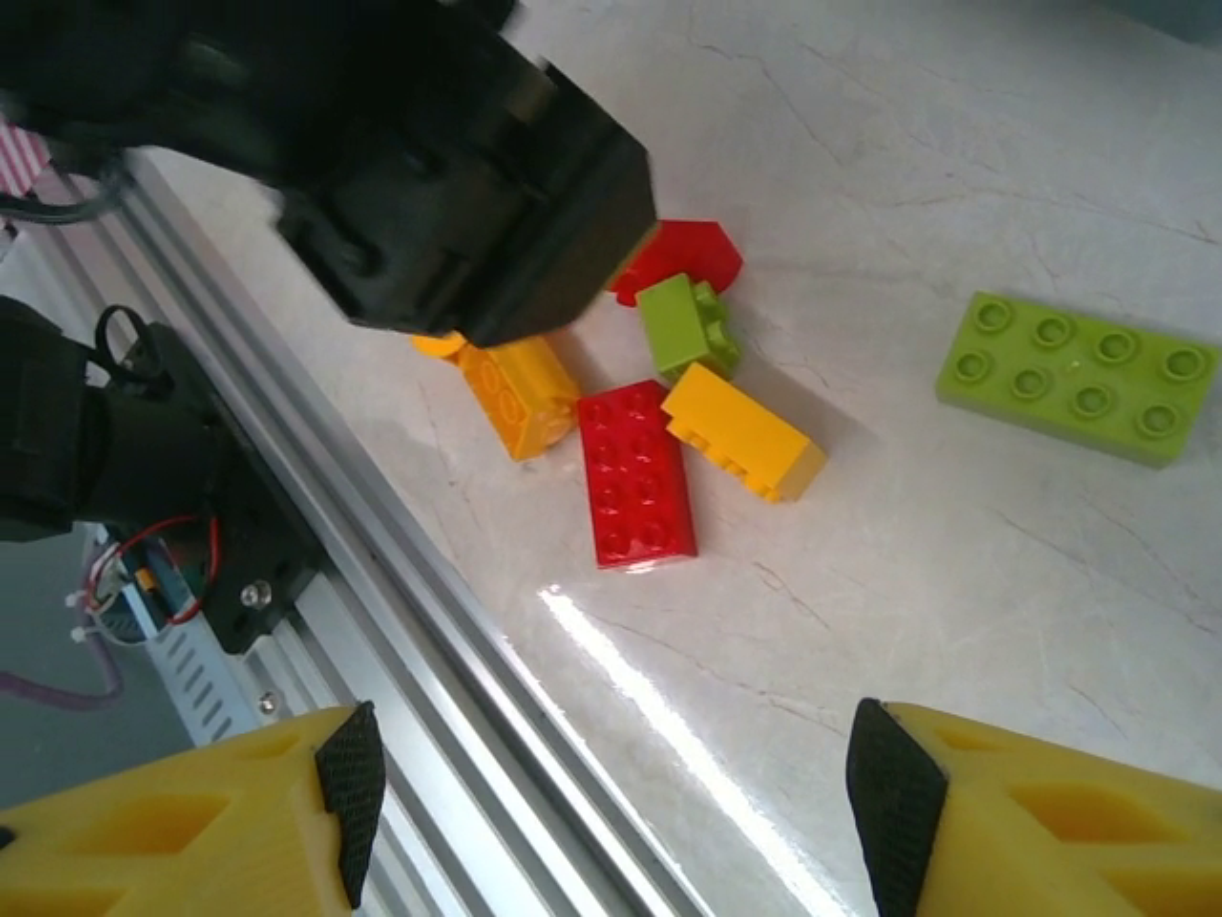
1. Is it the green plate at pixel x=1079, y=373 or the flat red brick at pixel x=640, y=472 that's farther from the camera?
flat red brick
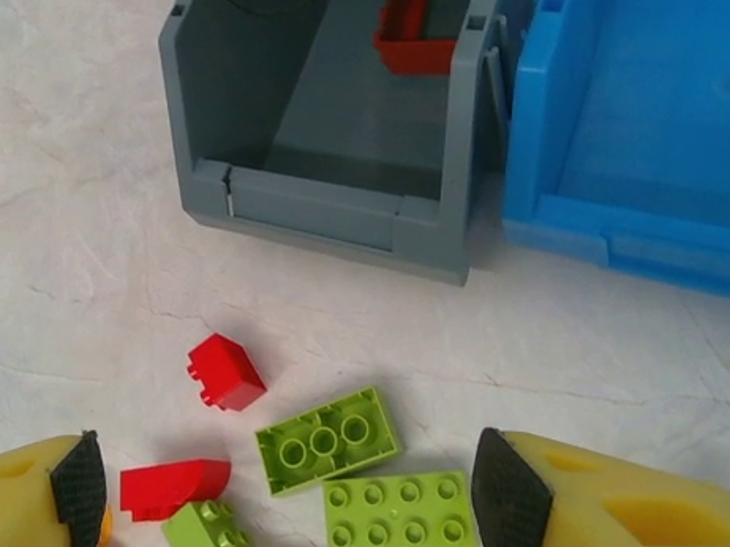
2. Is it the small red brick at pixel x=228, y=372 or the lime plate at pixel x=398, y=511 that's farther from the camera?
small red brick
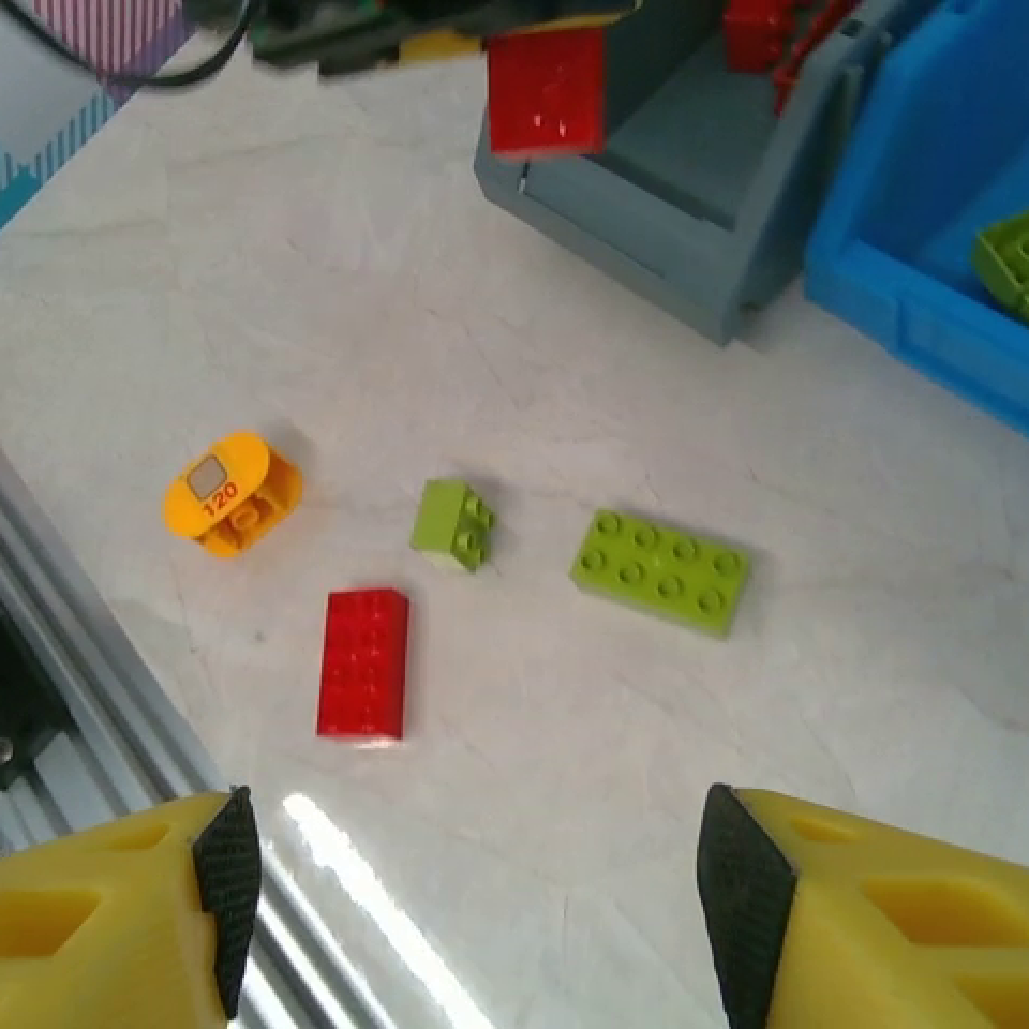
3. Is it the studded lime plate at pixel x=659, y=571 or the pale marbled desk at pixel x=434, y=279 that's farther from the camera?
pale marbled desk
